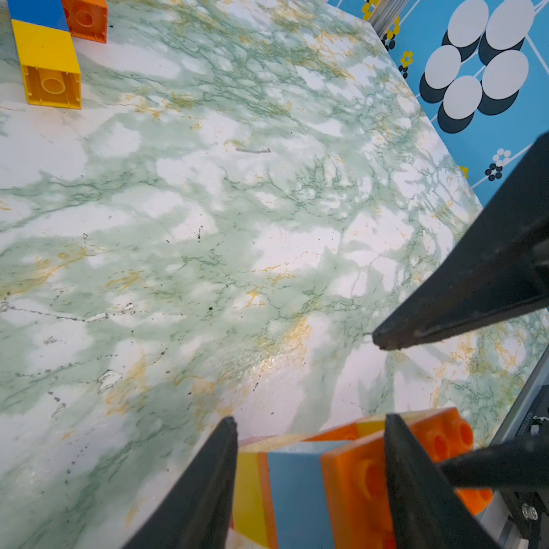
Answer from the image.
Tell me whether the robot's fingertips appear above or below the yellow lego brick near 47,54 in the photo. below
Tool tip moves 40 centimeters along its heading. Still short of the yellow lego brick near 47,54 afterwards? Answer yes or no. no
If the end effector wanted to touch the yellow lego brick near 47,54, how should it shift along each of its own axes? left: 17.5 centimeters; up: 11.0 centimeters; forward: 18.2 centimeters
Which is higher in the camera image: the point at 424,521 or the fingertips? the fingertips
